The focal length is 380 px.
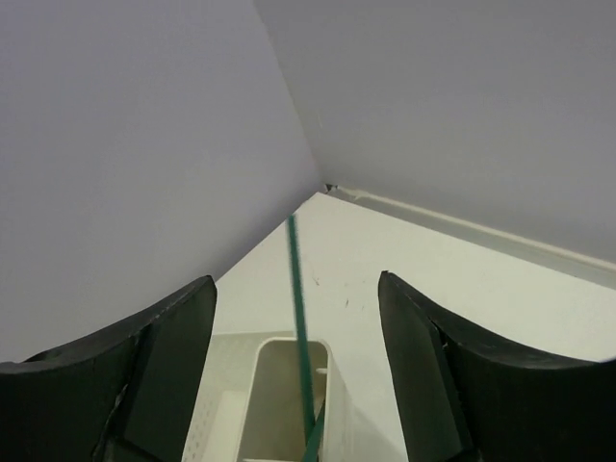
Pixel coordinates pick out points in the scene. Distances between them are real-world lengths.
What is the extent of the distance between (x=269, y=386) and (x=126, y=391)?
0.141 metres

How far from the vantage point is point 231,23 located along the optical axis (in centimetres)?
44.7

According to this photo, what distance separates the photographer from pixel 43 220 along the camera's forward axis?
38.5cm

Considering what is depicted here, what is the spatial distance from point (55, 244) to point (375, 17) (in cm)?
39.7

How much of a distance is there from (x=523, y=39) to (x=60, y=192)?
43.9 centimetres

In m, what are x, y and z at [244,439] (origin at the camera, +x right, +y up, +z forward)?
(-0.032, -0.102, 0.187)

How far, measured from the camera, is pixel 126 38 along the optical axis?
382 mm

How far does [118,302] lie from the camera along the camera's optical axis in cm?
46.3

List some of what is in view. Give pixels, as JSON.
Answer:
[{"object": "teal stick", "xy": [298, 318]}]

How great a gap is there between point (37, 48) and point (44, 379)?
401 millimetres

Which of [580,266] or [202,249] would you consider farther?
[202,249]

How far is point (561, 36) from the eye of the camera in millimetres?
259

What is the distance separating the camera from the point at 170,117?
43.5cm

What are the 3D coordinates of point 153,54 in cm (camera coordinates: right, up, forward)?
(-16.7, 19.2, 40.2)

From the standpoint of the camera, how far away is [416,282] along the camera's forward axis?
1.303 feet

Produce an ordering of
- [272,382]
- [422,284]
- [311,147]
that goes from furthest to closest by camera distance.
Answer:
[311,147], [422,284], [272,382]

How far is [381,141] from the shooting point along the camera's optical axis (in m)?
0.463
